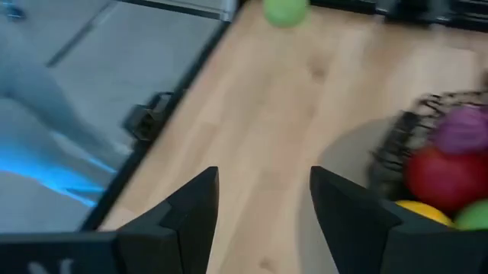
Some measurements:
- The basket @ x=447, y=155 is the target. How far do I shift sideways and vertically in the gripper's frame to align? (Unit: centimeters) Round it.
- 22 cm right and 6 cm down.
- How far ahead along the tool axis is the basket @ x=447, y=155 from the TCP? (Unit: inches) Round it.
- 6 in.
